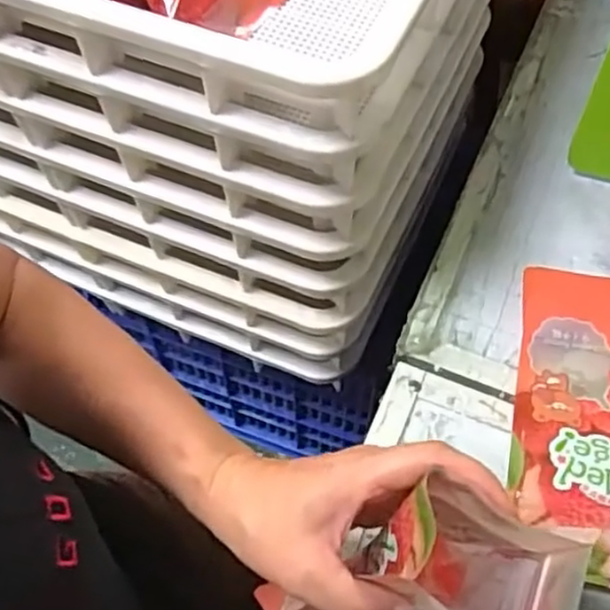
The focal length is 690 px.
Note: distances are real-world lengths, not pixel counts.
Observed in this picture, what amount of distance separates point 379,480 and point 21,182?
52.9 centimetres

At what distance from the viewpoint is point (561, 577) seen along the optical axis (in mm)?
340

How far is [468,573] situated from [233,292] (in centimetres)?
37.8

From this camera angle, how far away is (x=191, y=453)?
388 millimetres

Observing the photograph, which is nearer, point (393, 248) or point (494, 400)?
point (494, 400)

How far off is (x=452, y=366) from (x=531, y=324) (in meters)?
0.079

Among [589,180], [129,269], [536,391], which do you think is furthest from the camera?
[129,269]

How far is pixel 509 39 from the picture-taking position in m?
1.017

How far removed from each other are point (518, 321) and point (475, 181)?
170mm

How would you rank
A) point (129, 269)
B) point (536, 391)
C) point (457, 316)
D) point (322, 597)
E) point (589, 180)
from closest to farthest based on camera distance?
point (322, 597) → point (536, 391) → point (457, 316) → point (589, 180) → point (129, 269)

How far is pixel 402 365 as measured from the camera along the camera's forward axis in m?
0.598

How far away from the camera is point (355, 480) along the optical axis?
0.348 meters

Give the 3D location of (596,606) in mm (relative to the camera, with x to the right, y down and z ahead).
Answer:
(205, 211, 495)

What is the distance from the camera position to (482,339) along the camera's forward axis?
0.611 m

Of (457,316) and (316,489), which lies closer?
(316,489)

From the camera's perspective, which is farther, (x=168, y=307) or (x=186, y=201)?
(x=168, y=307)

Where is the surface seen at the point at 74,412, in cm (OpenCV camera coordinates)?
(-14.0, 6.5, 43.7)

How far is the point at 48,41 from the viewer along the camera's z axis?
53.1 centimetres

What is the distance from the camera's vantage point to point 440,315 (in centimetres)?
62.4

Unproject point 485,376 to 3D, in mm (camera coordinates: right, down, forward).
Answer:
(155, 60, 592)

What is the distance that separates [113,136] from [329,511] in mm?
368

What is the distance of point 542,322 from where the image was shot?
59.8 centimetres

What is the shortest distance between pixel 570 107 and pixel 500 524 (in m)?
0.559
